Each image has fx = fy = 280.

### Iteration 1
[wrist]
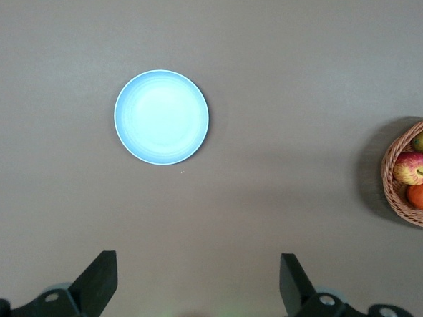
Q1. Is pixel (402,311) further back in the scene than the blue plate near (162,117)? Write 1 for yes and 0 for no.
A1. 0


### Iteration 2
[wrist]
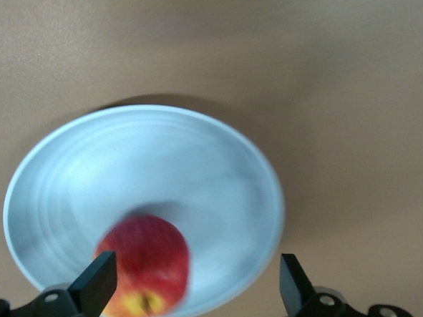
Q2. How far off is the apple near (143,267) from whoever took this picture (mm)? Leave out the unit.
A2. 173

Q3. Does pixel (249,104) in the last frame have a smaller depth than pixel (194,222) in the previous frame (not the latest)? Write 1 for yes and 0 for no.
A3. 1


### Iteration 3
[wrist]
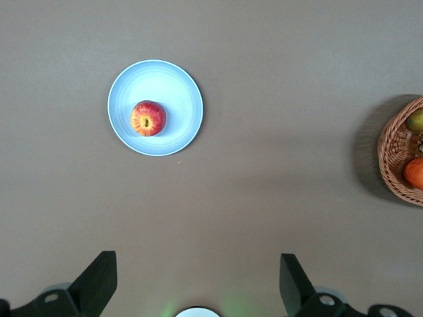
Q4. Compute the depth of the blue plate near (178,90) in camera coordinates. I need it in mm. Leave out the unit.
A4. 591


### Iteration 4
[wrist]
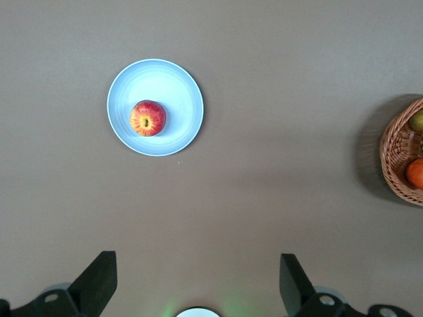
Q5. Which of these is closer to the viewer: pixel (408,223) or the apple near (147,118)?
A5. apple near (147,118)

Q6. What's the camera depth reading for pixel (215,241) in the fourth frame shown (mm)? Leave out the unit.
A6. 670

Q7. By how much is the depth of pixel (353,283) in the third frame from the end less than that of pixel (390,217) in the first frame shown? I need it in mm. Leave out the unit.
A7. 343

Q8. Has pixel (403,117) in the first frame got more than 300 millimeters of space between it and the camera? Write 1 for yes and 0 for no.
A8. 1

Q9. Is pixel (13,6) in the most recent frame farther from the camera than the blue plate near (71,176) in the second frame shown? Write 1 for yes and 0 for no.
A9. 1

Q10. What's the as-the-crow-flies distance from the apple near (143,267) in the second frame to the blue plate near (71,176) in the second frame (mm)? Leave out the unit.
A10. 83

